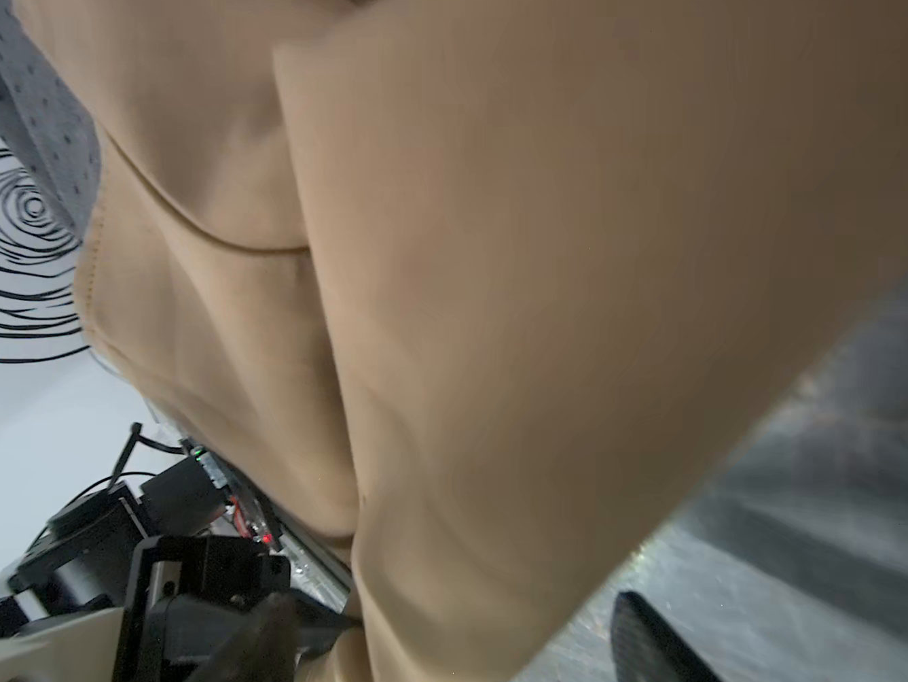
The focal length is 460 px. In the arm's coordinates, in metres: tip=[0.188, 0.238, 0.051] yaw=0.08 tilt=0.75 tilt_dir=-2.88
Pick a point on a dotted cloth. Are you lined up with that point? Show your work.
Dotted cloth: pixel (32, 111)
Spot straight below the gripper: (570, 489)
Offset right in the image ~ -0.315 m
Offset up in the image ~ 0.060 m
Image right, in the arm's axes = (cos(yaw), sin(yaw)) = (cos(0.08), sin(0.08)) = (0.997, 0.080)
Image up, in the arm's axes = (-sin(yaw), cos(yaw)) = (-0.080, 0.997)
Move = offset right * image right + offset up * image up = -0.315 * (0.997, 0.080) + 0.060 * (-0.080, 0.997) = (-0.319, 0.035) m
Target = tip + move = (0.188, 0.238) + (-0.319, 0.035) = (-0.131, 0.273) m
Distance to move = sqrt((-0.319)**2 + 0.035**2) = 0.321 m
Lined up (within 0.02 m)? 0.321 >= 0.02, so no
